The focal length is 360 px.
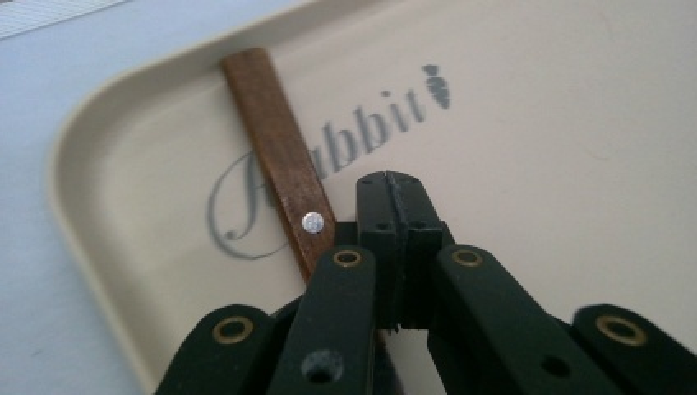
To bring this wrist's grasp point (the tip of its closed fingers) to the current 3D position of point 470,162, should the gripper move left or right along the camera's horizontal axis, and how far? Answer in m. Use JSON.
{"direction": "right", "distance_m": 0.034}

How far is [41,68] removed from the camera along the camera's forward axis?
0.384 ft

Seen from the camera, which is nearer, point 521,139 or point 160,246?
point 160,246

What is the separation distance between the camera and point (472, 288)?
63 millimetres

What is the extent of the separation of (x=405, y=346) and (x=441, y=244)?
3.7 cm

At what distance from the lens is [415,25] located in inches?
5.71

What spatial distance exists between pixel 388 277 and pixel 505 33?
130mm

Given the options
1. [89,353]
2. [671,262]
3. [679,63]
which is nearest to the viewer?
[89,353]

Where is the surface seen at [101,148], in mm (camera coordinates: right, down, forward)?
(-72, -14, 103)

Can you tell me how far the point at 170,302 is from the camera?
95mm

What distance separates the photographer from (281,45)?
0.421 ft

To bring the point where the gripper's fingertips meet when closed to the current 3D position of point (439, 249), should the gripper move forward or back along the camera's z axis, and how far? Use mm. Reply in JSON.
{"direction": "back", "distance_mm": 34}

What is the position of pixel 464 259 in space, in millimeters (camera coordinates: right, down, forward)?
(23, 12, 72)

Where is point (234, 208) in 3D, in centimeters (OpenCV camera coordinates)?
(-3.4, 0.3, 10.7)

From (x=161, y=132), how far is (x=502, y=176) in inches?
4.53

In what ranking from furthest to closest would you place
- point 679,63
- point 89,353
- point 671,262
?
1. point 679,63
2. point 671,262
3. point 89,353

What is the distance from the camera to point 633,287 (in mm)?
120

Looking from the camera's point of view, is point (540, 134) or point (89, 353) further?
point (540, 134)

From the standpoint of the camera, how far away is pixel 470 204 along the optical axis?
0.397 ft

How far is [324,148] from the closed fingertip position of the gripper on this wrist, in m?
0.026

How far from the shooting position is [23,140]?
10.8cm

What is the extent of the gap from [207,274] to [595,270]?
125mm

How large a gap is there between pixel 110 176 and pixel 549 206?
0.469ft

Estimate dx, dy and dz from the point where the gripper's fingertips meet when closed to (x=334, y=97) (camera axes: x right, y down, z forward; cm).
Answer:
(-1.5, -3.7, 1.5)

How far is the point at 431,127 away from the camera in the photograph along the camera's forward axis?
0.424ft

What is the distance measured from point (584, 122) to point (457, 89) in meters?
0.054

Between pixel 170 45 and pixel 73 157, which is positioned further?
pixel 170 45
